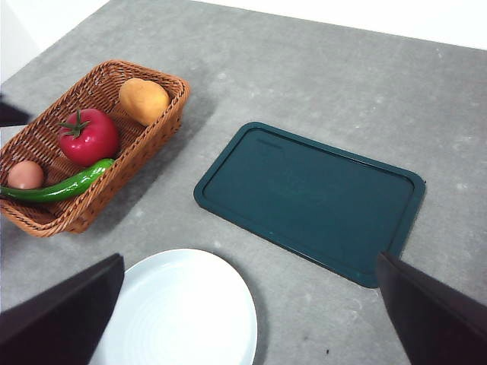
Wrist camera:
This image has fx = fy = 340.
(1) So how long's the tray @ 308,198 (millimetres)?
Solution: 270
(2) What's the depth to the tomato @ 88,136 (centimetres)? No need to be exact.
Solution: 48
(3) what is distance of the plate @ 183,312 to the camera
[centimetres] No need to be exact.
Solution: 38
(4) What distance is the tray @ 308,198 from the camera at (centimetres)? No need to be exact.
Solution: 44
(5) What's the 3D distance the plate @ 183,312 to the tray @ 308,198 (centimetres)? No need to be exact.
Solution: 20
